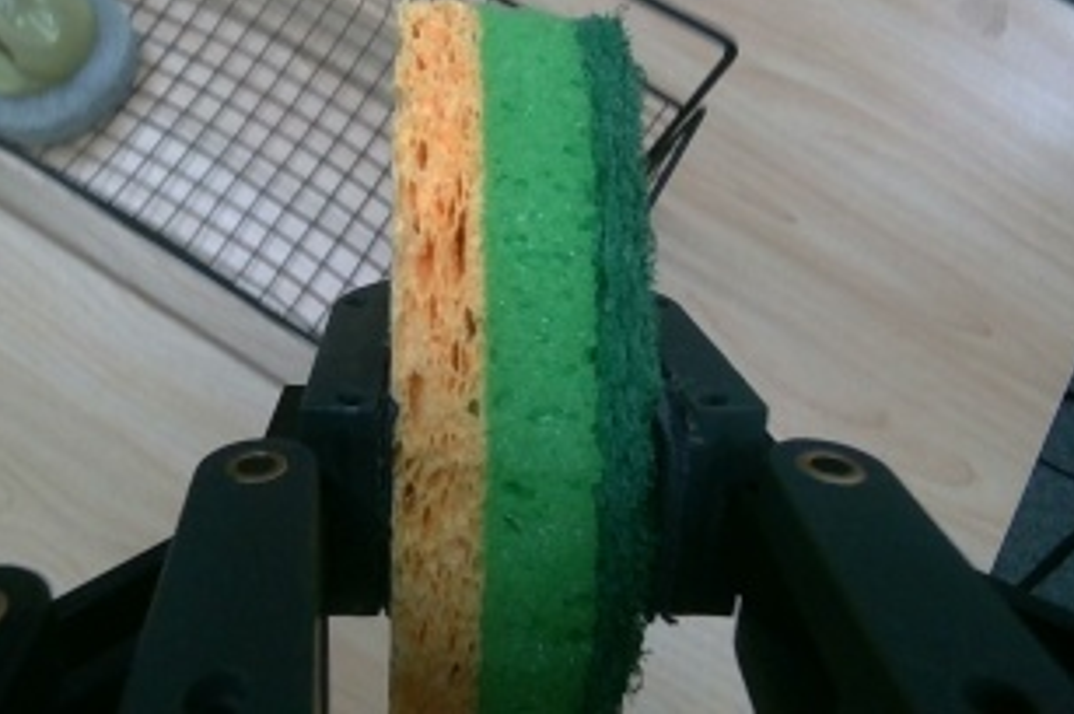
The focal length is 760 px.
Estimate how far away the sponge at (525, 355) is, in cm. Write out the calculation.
Actual size ≈ 2.6 cm
Edge pixels: (393, 355), (655, 355)
Size in the image = 655 - 393 = 262 px
Depth = focal length * actual size / size in the image = 760 * 2.6 / 262 = 7.5 cm
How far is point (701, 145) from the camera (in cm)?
34.9
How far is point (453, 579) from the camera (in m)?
0.072
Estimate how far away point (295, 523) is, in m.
0.063
